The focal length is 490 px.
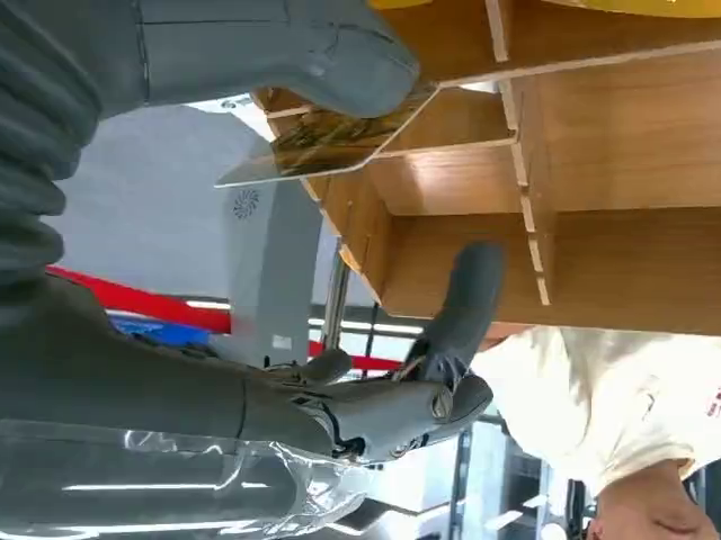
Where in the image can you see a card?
(328, 140)

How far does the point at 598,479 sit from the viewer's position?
734 mm

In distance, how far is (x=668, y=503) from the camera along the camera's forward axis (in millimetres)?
653

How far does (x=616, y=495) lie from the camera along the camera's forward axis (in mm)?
701

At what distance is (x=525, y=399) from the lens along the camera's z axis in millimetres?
704

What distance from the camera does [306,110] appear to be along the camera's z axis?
194mm

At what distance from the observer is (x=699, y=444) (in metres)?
0.799

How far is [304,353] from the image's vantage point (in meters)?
1.289

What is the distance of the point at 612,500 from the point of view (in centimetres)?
70.0
